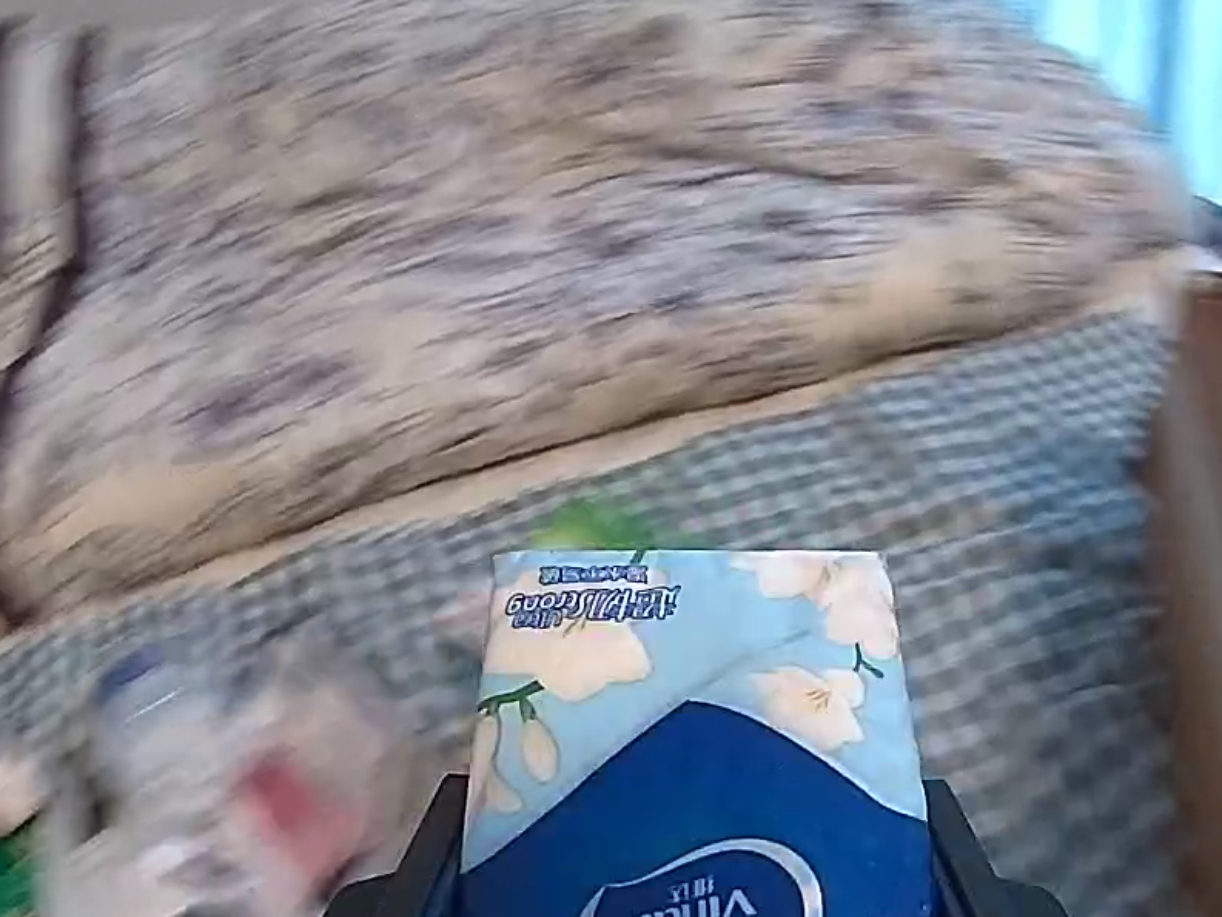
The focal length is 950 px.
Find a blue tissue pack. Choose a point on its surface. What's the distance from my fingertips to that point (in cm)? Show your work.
Where the fingertips would meet: pixel (691, 809), depth ≈ 13.1 cm
Blue tissue pack: pixel (698, 865), depth ≈ 9.3 cm
Ahead = object depth - fingertip depth = 9.3 - 13.1 = -3.8 cm
Right of the fingertips ≈ 0.1 cm
Down from the fingertips ≈ -0.4 cm
Total distance = √(ahead² + right² + down²) = √((-3.8)² + 0.1² + (-0.4)²) = 3.8 cm
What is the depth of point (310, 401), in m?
0.519
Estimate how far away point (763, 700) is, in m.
0.105
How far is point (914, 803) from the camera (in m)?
0.098
